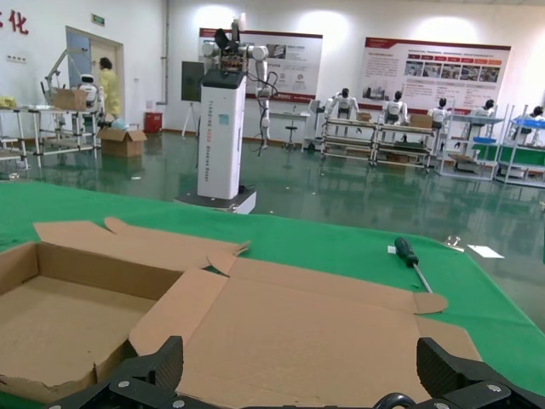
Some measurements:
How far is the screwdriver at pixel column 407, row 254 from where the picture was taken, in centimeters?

63.7

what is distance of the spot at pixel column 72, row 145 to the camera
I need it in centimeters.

482.4

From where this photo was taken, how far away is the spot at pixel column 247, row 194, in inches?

109.3

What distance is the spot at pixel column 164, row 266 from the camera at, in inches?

17.8

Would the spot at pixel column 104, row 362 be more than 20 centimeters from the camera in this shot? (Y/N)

Y.

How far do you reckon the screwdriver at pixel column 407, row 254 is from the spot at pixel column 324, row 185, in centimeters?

382.2

